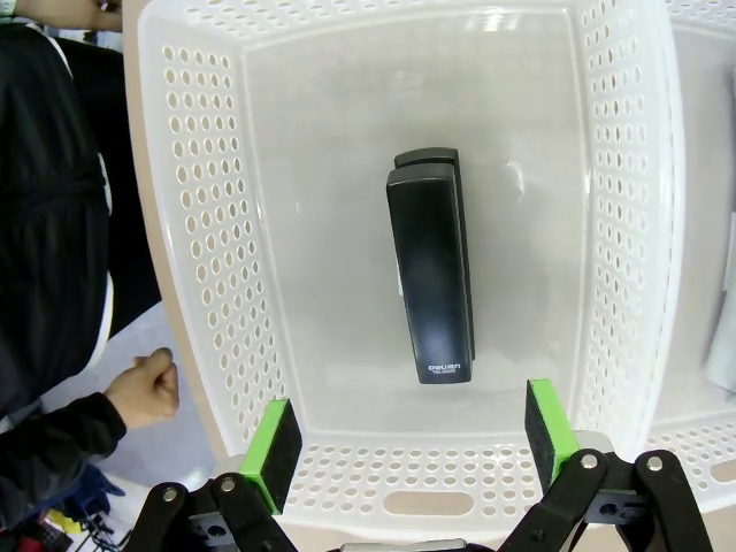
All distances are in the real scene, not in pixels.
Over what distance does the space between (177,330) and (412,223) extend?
200 millimetres

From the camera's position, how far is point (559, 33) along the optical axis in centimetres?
17.1

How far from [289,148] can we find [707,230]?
25.0cm

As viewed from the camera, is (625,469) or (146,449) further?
(146,449)

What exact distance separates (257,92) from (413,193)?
11.8 centimetres

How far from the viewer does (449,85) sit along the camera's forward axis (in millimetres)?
195

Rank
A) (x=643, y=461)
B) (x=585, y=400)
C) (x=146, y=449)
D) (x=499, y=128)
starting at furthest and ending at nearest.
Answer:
(x=146, y=449), (x=585, y=400), (x=499, y=128), (x=643, y=461)

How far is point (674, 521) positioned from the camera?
0.06 meters

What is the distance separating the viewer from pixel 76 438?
0.32 metres

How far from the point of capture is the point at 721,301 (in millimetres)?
197

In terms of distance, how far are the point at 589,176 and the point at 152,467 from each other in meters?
2.30

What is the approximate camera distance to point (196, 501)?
0.09m

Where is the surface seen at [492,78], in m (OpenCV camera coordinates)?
(0.063, -0.104, 0.189)

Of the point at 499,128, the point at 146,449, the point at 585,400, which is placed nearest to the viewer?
the point at 499,128

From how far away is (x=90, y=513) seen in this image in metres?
2.01

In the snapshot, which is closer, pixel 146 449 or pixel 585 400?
pixel 585 400

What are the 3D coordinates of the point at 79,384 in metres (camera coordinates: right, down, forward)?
(-1.480, 0.524, 1.731)

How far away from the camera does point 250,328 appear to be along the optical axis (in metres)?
0.22

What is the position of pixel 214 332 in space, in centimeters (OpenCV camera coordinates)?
(-7.6, 2.5, 19.5)

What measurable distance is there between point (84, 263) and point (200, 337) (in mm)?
205

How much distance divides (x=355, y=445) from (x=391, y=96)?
22.1 cm

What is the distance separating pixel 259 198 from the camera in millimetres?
232

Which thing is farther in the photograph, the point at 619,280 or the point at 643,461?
the point at 619,280
